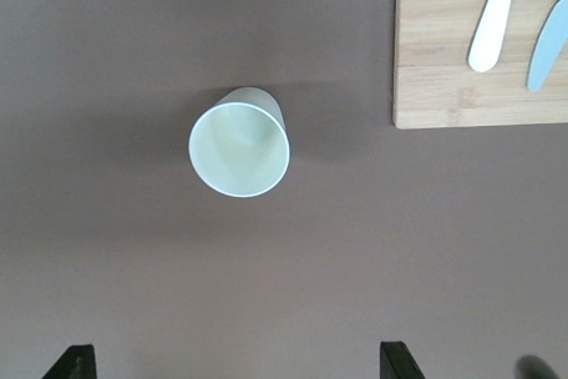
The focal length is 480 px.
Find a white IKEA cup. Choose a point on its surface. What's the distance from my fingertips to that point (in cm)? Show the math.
Where the fingertips would meet: pixel (237, 349), depth ≈ 16.4 cm
White IKEA cup: pixel (237, 140), depth ≈ 44.2 cm
Forward = object depth - fingertip depth = 44.2 - 16.4 = 27.8 cm
Right of the fingertips ≈ -1.9 cm
Down from the fingertips ≈ -9.1 cm
Straight-line distance = √(forward² + right² + down²) = √(27.8² + (-1.9)² + (-9.1)²) = 29.3 cm
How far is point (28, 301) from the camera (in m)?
0.543
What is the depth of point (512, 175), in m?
0.441
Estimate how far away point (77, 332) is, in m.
0.558
